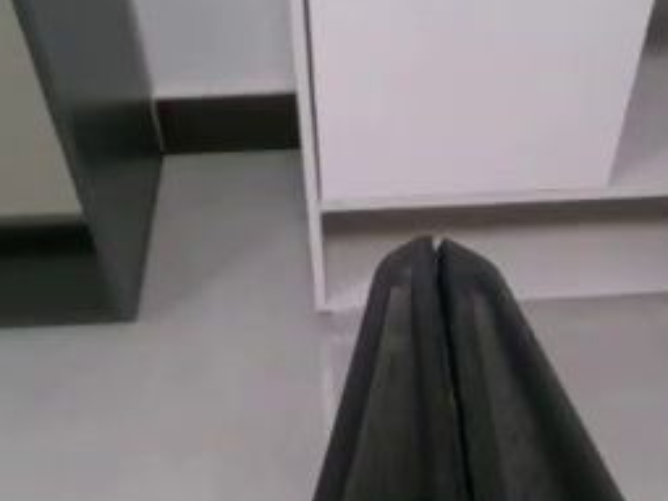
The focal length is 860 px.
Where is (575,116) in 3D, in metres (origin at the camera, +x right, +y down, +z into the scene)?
(0.202, -0.111, 0.722)

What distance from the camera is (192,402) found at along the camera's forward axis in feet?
2.682

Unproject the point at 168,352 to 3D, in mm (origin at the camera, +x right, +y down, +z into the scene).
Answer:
(-164, 103, 858)

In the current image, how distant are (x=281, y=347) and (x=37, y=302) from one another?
0.810 feet

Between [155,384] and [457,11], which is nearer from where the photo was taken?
[457,11]

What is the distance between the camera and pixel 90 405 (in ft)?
2.687

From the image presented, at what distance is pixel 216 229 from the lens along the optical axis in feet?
3.179

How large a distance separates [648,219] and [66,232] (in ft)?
2.015

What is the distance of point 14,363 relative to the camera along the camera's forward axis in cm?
85.6

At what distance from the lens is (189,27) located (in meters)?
0.973

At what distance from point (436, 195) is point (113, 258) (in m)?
0.309

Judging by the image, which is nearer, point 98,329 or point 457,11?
point 457,11

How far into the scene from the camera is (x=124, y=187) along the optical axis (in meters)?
0.869

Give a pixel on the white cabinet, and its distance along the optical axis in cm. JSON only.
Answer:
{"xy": [580, 255], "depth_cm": 89.2}

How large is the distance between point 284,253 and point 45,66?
0.350 metres

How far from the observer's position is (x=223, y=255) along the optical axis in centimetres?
94.5

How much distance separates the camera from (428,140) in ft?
2.399
